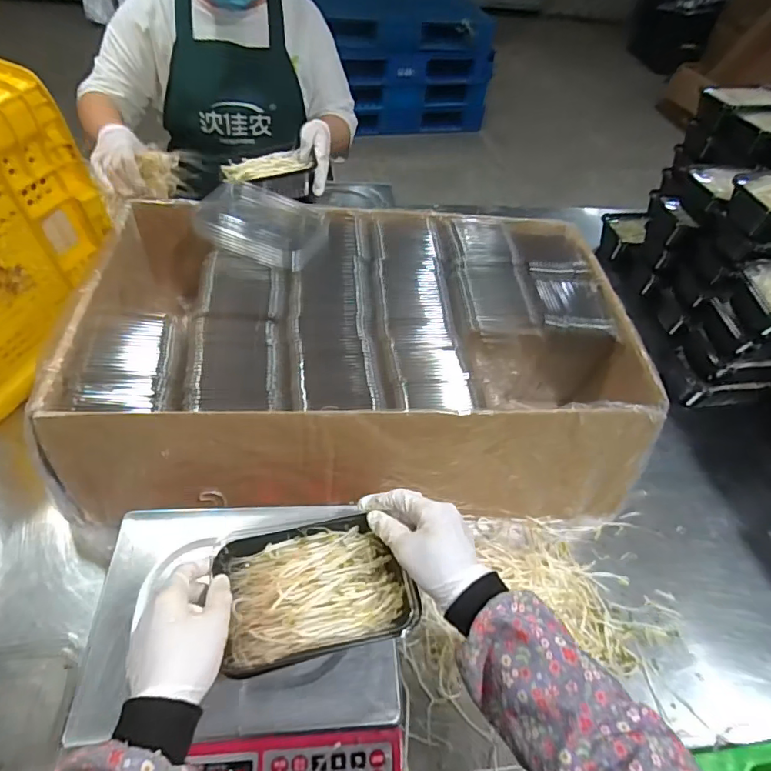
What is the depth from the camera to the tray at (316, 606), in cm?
48.0
